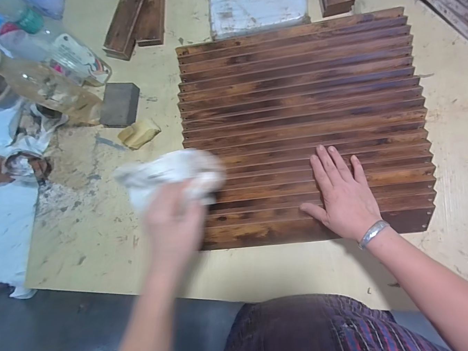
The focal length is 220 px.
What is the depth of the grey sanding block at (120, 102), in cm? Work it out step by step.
Opposite edges: (120, 82), (120, 128)
Real span ≈ 10.5 cm
Span in the image = 128 − 82 = 46 px
Depth = focal length × real span / span in the image = 220 × 10.5 / 46 = 50.2 cm
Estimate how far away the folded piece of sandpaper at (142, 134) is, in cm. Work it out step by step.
Opposite edges: (122, 144), (154, 122)
Real span ≈ 8.7 cm
Span in the image = √((154 − 122)² + (144 − 122)²) = 39 px
Depth = focal length × real span / span in the image = 220 × 8.7 / 39 = 49.1 cm
